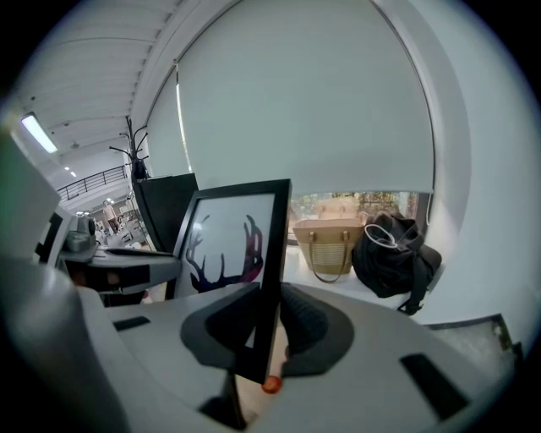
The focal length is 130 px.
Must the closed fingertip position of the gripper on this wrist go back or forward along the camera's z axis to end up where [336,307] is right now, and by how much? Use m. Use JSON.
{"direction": "back", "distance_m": 0.048}

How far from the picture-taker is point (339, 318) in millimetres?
49

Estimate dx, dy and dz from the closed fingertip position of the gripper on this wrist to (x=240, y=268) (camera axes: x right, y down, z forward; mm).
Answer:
(-25, 0, 16)

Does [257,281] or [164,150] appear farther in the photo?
[164,150]

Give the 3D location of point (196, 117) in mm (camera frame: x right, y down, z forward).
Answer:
(-633, -832, 827)

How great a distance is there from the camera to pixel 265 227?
128 mm

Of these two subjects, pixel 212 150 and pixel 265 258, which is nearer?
pixel 265 258

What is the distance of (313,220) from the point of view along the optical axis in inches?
25.90

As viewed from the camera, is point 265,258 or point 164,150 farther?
point 164,150

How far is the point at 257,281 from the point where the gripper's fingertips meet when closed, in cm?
1.3

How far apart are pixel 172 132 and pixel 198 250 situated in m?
1.735

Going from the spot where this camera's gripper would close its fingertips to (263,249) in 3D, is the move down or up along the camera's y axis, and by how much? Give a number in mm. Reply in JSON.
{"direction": "up", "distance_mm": 21}

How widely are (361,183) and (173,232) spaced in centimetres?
101.8

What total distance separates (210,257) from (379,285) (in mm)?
596

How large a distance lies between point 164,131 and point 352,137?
6.648ft

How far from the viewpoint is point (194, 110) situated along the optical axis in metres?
0.810

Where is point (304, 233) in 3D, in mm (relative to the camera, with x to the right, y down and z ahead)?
(158, 83, 597)

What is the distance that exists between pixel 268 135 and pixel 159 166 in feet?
6.542

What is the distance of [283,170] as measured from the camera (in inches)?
25.73

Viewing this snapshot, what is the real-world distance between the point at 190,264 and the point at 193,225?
0.050 metres

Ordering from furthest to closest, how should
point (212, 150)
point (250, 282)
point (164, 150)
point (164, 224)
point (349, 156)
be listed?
1. point (164, 150)
2. point (212, 150)
3. point (164, 224)
4. point (349, 156)
5. point (250, 282)

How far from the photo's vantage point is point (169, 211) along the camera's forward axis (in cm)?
62.3

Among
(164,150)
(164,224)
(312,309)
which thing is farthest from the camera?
(164,150)

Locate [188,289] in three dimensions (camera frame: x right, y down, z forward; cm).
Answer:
(-10.5, 9.2, 13.1)

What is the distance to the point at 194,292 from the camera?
0.417 ft

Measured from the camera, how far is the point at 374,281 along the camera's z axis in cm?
39.2

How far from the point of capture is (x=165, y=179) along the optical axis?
0.589 m
